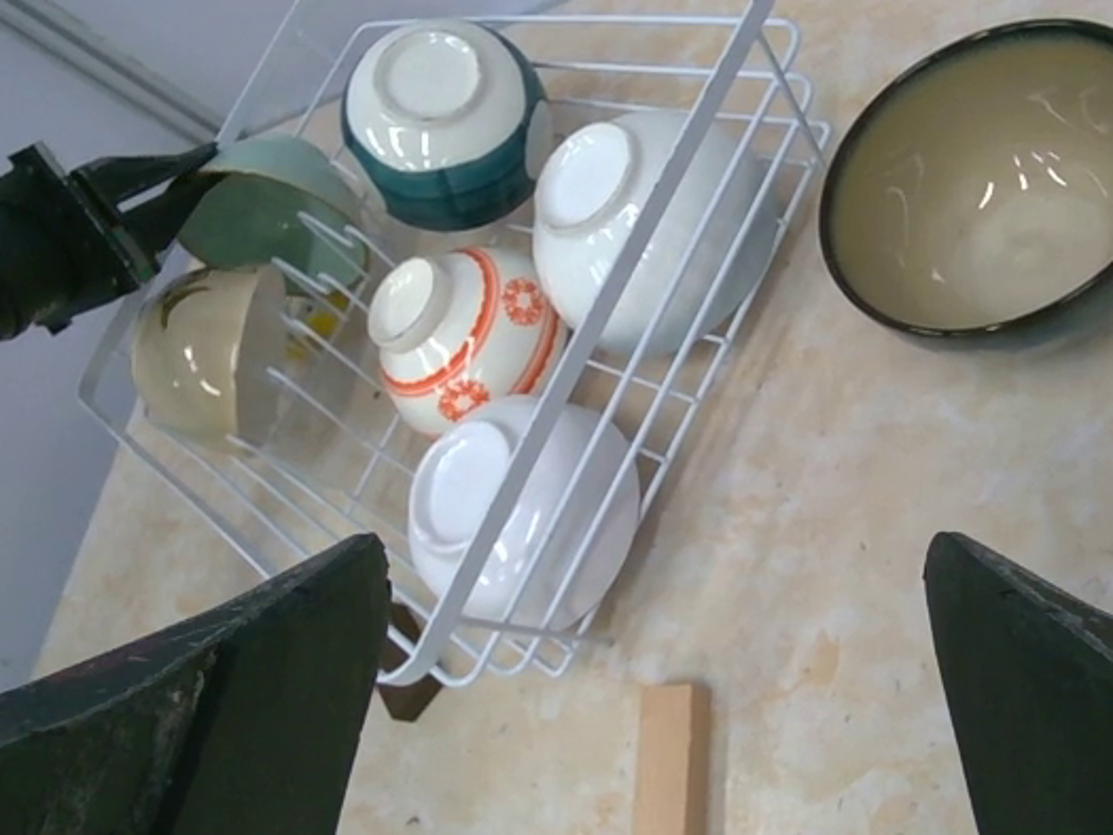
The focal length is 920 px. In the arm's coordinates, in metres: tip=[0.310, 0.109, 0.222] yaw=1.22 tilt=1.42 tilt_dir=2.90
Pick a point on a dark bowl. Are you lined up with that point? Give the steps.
Dark bowl: pixel (1008, 166)
Where the gripper would land if lowered straight down: (1017, 748)
Error right in the picture ≈ 0.044 m
Error up in the picture ≈ 0.206 m
Picture right, in the arm's axes = (cos(yaw), sin(yaw)) = (cos(1.22), sin(1.22)) = (0.344, 0.939)
Picture up, in the arm's axes = (-sin(yaw), cos(yaw)) = (-0.939, 0.344)
Move = error right × picture right + error up × picture up = 0.044 × (0.344, 0.939) + 0.206 × (-0.939, 0.344) = (-0.178, 0.112) m
New position = tip + move = (0.310, 0.109) + (-0.178, 0.112) = (0.132, 0.221) m
Length of the move = √((-0.178)² + 0.112²) = 0.210 m
Lined up (within 0.02 m)? 0.210 ≥ 0.02, so no
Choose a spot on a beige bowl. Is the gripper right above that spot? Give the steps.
Beige bowl: pixel (208, 340)
Where the gripper would land if lowered straight down: (1017, 748)
Error right in the picture ≈ -0.351 m
Error up in the picture ≈ 0.225 m
Picture right, in the arm's axes = (cos(yaw), sin(yaw)) = (cos(1.22), sin(1.22)) = (0.344, 0.939)
Picture up, in the arm's axes = (-sin(yaw), cos(yaw)) = (-0.939, 0.344)
Move = error right × picture right + error up × picture up = -0.351 × (0.344, 0.939) + 0.225 × (-0.939, 0.344) = (-0.332, -0.252) m
New position = tip + move = (0.310, 0.109) + (-0.332, -0.252) = (-0.022, -0.143) m
Length of the move = √((-0.332)² + (-0.252)²) = 0.417 m
Lined up (within 0.02 m)? 0.417 ≥ 0.02, so no
